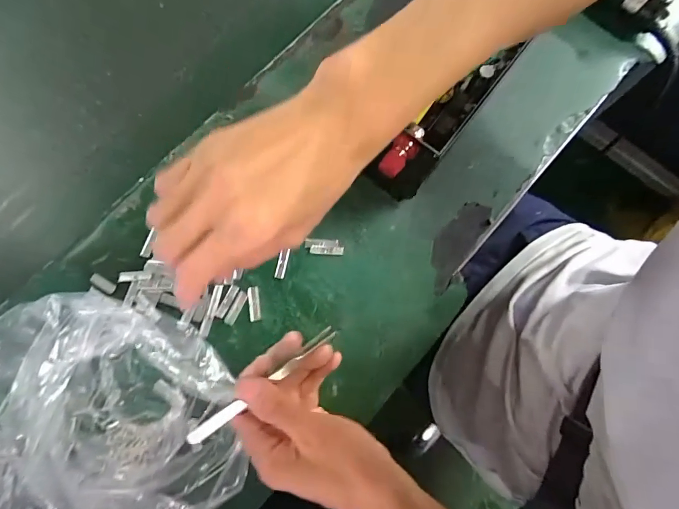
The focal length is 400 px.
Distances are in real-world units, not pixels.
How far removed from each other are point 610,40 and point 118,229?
53.3cm

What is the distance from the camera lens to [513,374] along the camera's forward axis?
1.354 ft

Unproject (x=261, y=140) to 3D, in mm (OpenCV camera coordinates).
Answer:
(-42, -61, 211)

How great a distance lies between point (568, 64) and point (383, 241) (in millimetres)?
273

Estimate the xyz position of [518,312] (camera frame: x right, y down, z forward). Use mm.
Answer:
(202, 66, 461)

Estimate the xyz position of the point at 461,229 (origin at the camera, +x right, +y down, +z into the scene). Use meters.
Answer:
(0.116, -0.024, 0.383)

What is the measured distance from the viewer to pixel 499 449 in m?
0.419

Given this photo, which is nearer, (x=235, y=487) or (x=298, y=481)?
(x=298, y=481)

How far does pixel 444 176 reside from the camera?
385mm

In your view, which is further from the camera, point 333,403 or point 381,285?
point 381,285

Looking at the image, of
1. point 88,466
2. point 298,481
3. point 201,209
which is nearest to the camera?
point 201,209

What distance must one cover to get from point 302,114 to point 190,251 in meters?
0.096

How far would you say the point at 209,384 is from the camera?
315mm

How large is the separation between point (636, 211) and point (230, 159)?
1240 millimetres

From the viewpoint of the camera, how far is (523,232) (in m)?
0.541

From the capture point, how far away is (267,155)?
20.5cm

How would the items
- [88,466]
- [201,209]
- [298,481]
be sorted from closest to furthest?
[201,209], [298,481], [88,466]

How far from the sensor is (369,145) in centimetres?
22.2

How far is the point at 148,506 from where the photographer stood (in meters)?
0.300

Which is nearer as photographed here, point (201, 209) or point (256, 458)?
point (201, 209)

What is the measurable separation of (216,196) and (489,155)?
29.0 centimetres

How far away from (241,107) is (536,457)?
0.442m

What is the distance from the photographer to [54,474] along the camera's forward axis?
28.6 centimetres
